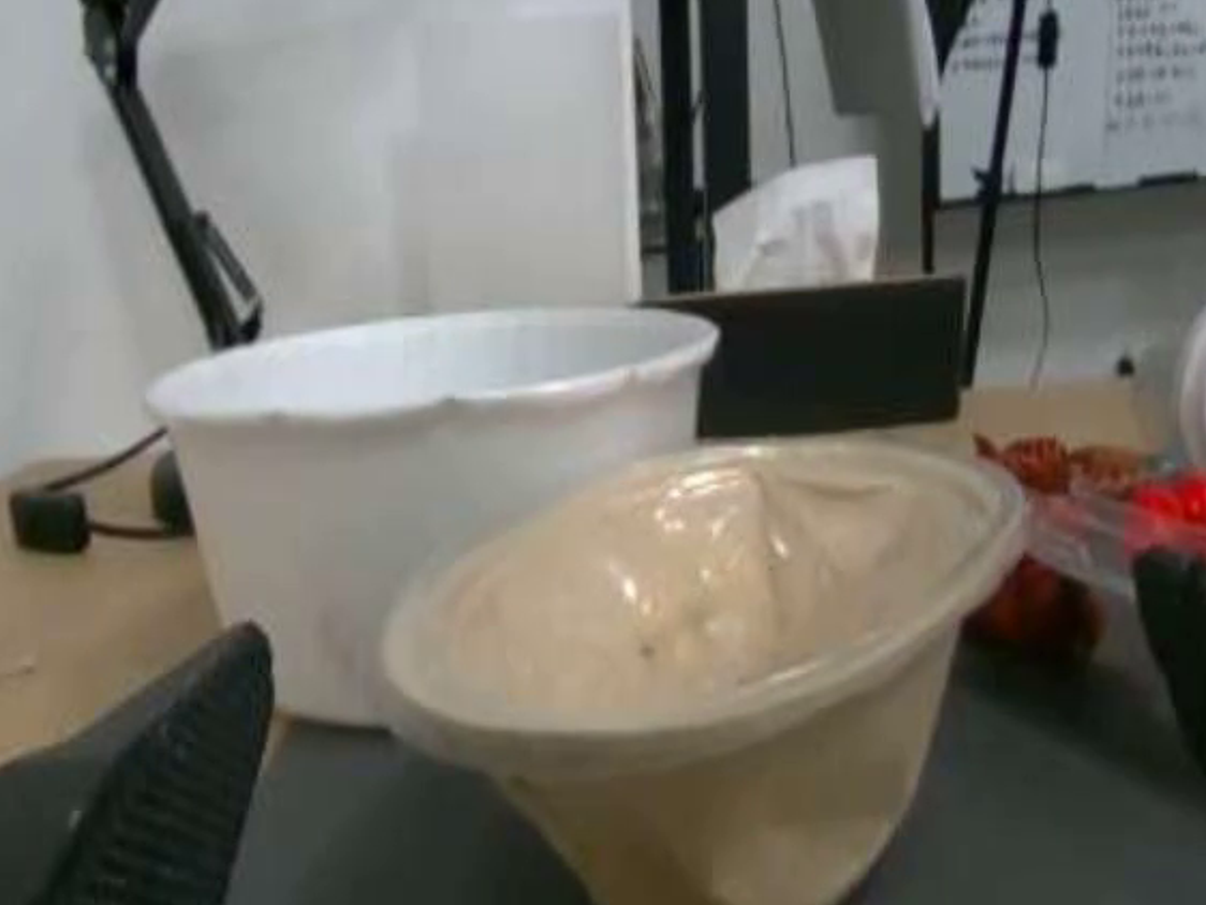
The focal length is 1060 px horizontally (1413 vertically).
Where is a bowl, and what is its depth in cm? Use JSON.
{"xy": [355, 451], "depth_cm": 31.7}
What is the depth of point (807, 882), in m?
0.231
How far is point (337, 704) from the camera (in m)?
0.353
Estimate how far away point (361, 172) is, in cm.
77.9
